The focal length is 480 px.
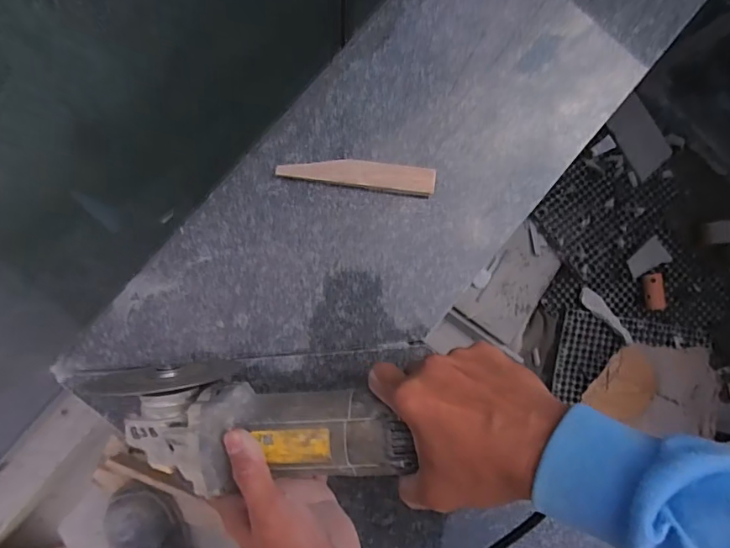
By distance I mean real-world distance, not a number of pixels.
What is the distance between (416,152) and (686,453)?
302 millimetres

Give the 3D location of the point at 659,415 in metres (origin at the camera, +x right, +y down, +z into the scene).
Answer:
(0.910, 0.438, 1.490)

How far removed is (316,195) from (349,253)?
59mm

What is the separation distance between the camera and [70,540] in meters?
1.44

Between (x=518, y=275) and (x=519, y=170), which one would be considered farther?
(x=518, y=275)

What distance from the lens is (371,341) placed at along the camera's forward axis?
419mm

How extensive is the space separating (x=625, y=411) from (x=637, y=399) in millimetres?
54

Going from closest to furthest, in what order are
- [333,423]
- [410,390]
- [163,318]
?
[410,390]
[333,423]
[163,318]

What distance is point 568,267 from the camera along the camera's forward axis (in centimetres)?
153.7

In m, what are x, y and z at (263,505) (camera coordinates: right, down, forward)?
(-0.063, 0.144, 0.299)

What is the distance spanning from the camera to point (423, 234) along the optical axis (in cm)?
42.7

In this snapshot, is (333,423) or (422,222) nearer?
(333,423)

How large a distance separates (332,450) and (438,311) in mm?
161

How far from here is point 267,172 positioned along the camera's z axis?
1.381 ft

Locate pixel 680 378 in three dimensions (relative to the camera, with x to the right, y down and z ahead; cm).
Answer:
(101.5, 33.6, 154.7)

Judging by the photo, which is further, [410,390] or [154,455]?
[154,455]

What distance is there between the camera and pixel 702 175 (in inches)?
65.74

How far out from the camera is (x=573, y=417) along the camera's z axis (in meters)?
0.26

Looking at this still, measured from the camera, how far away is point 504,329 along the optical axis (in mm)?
1497

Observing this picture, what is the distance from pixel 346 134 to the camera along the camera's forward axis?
16.85 inches

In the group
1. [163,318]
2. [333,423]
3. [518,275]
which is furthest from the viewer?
[518,275]

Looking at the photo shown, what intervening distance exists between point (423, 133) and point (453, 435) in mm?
268

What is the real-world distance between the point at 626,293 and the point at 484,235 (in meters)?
1.38
